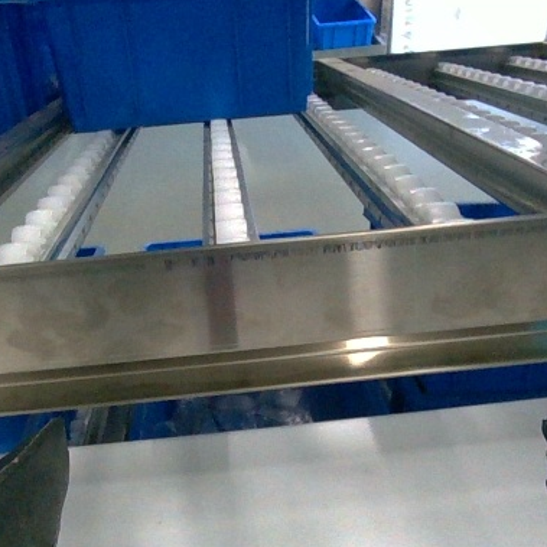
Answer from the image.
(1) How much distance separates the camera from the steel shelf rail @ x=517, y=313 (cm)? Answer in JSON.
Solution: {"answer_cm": 33.4}
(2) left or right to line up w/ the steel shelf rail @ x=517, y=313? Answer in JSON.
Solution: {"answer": "right"}
